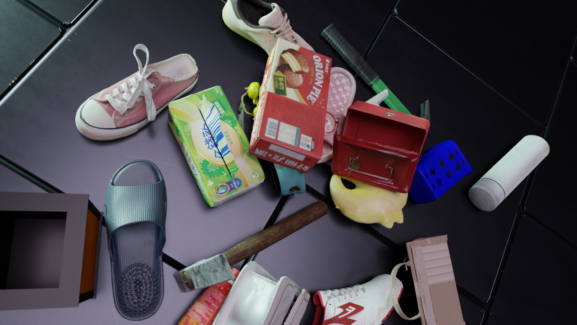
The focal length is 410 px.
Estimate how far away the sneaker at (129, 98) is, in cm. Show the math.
Edges: (96, 140), (183, 53)
Actual span across the line of sight ≈ 21.4 cm
Span in pixels = √((183 − 96)² + (140 − 53)²) = 123 px
Depth = focal length × actual span ÷ span in pixels = 410 × 21.4 ÷ 123 = 71.3 cm
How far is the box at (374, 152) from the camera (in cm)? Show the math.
Edges: (334, 134), (419, 158)
Actual span across the line of sight ≈ 16.7 cm
Span in pixels = √((419 − 334)² + (158 − 134)²) = 88 px
Depth = focal length × actual span ÷ span in pixels = 410 × 16.7 ÷ 88 = 77.8 cm
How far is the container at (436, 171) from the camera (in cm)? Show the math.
Edges: (408, 193), (462, 152)
Actual span across the line of sight ≈ 14.3 cm
Span in pixels = √((462 − 408)² + (193 − 152)²) = 68 px
Depth = focal length × actual span ÷ span in pixels = 410 × 14.3 ÷ 68 = 86.2 cm
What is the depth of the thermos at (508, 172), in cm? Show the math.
Edges: (475, 205), (542, 138)
Actual span across the line of sight ≈ 21.8 cm
Span in pixels = √((542 − 475)² + (205 − 138)²) = 95 px
Depth = focal length × actual span ÷ span in pixels = 410 × 21.8 ÷ 95 = 94.1 cm
